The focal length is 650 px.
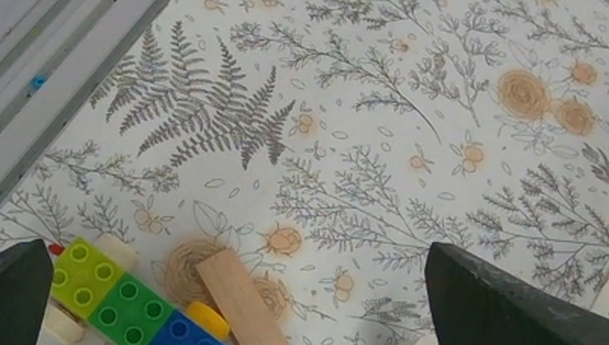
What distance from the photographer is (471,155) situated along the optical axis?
45.2 centimetres

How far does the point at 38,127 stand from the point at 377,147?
8.63 inches

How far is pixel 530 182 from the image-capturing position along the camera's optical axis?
45.5 centimetres

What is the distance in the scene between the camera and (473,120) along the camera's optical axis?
0.463 metres

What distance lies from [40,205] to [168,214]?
0.077 metres

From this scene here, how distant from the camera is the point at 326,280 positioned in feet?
1.304

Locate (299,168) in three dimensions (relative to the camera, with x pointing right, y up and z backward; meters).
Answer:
(-0.004, 0.002, -0.420)

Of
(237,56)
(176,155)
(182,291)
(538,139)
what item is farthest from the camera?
(538,139)

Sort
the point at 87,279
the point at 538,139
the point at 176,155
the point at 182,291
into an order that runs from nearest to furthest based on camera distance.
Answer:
the point at 87,279, the point at 182,291, the point at 176,155, the point at 538,139

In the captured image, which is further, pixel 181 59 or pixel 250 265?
pixel 181 59

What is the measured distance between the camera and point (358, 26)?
1.540 feet

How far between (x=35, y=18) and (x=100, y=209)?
0.503 feet

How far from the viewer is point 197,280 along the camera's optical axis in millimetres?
379

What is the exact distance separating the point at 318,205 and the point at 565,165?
0.180 metres

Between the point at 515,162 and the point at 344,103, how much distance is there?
0.124 m

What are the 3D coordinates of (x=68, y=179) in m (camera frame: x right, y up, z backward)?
(-0.143, -0.004, -0.384)

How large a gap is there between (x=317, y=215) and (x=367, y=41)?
137 millimetres

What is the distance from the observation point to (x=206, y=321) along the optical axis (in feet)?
1.143

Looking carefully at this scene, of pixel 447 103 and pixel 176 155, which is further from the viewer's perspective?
pixel 447 103

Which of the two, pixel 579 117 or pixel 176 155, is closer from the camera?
pixel 176 155

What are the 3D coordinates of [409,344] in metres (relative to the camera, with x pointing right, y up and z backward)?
(0.053, -0.089, -0.341)

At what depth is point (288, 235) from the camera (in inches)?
15.85

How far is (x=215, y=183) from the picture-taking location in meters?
0.404
